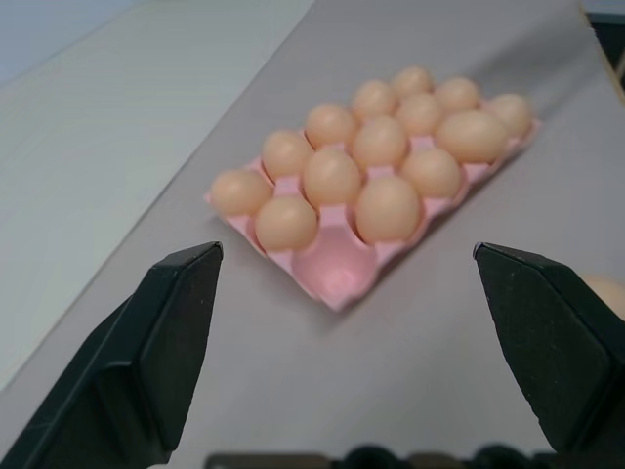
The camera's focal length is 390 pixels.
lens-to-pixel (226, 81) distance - 47 cm.
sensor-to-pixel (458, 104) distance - 30 cm.
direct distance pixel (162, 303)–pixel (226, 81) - 46 cm.
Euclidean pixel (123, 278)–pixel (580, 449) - 27 cm.
